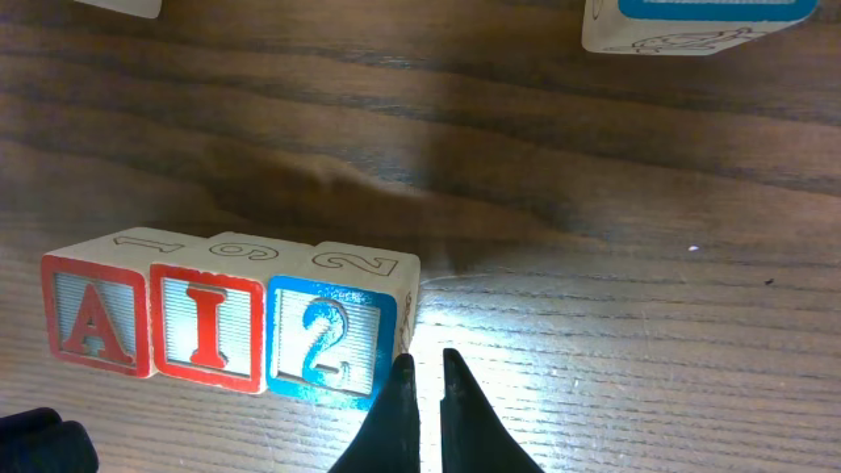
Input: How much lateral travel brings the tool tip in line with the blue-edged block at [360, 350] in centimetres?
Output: 1.2 left
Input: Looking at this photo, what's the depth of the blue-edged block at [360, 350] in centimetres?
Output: 9.3
